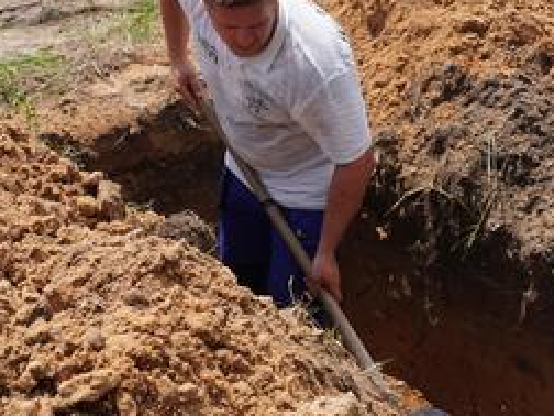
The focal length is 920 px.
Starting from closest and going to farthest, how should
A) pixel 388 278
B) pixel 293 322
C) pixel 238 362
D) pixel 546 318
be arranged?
1. pixel 238 362
2. pixel 293 322
3. pixel 546 318
4. pixel 388 278

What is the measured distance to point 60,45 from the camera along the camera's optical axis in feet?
17.6

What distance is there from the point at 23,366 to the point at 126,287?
39cm

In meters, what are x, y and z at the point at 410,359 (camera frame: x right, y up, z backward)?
(0.64, -0.73, -4.41)

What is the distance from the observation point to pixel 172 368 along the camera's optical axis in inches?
86.7

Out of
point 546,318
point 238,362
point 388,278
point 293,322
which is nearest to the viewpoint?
point 238,362

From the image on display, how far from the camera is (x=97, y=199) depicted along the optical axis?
3.22 metres

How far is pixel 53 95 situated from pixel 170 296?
8.57 ft

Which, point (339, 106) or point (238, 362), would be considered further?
point (339, 106)

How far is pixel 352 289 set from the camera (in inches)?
181

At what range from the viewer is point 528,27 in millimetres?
4490

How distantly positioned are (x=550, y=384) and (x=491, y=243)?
64cm

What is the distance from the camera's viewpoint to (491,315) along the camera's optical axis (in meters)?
4.03

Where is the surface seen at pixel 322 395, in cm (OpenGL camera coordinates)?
(12, -50, -246)

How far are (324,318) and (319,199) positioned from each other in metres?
0.47

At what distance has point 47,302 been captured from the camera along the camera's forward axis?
2.39 meters

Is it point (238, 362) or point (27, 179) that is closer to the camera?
point (238, 362)

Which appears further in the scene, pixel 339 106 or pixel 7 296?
pixel 339 106

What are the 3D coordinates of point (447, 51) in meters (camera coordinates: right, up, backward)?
(0.85, 0.78, -4.52)

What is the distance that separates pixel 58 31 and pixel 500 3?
101 inches

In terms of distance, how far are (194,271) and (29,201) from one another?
0.69m

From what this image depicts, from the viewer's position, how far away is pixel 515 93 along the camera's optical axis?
4.18m

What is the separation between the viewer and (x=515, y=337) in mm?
3927
